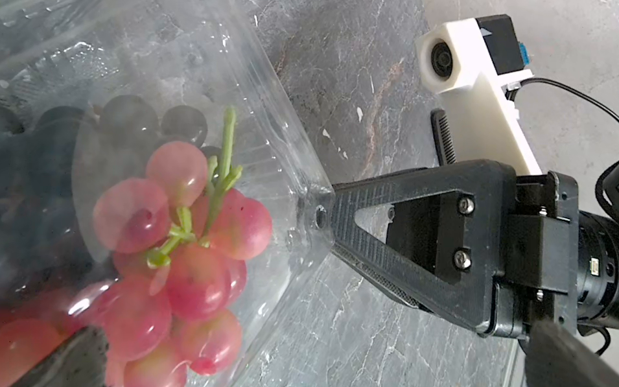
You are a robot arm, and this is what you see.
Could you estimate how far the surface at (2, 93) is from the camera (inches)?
5.9 in
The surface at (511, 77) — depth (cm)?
20.4 cm
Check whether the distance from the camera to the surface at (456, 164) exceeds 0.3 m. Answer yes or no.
no
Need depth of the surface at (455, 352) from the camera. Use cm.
41.6 cm
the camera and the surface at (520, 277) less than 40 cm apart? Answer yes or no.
yes
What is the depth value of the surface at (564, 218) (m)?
0.171 m
